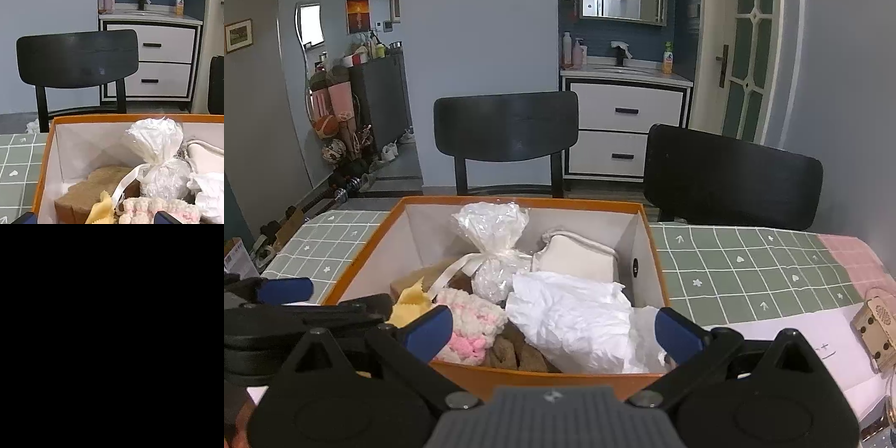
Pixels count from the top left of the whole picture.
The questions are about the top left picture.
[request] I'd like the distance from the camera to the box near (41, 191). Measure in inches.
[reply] 8.7in.
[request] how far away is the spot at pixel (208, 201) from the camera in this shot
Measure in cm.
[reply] 23.8cm.
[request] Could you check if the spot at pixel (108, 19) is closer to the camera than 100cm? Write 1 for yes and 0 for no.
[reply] 0
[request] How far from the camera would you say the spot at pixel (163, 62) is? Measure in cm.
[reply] 191.7cm.
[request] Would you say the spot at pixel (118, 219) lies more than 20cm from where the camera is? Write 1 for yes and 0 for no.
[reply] 1
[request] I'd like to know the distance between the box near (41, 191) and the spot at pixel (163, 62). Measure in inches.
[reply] 71.8in.
